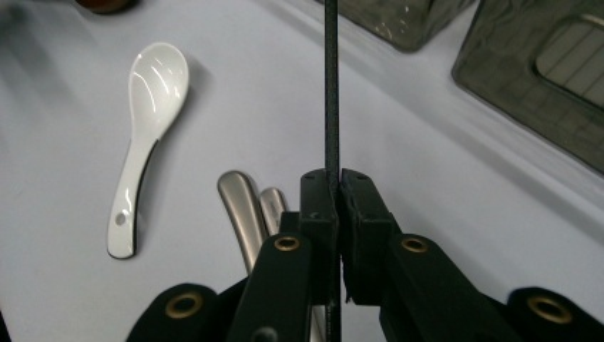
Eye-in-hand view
Roughly how much farther back than the thin black chopstick at column 329, row 86 is the spot at column 435, row 140? Tell me briefly.
Answer: 0.055 meters behind.
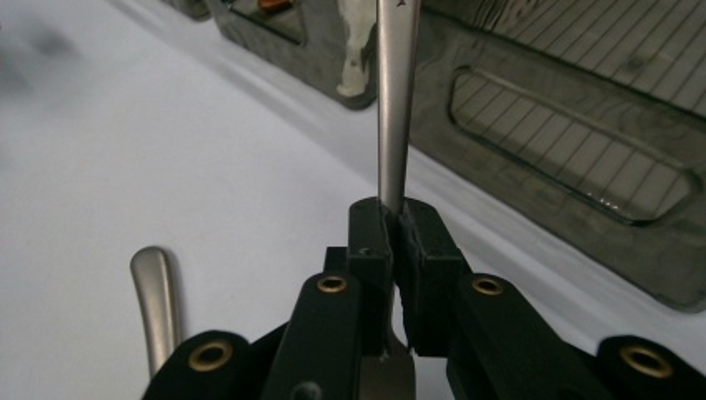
Roughly how much farther back than the spot at column 165, row 199 is the spot at column 109, row 92? Tell me briefly.
Answer: 0.060 meters behind.
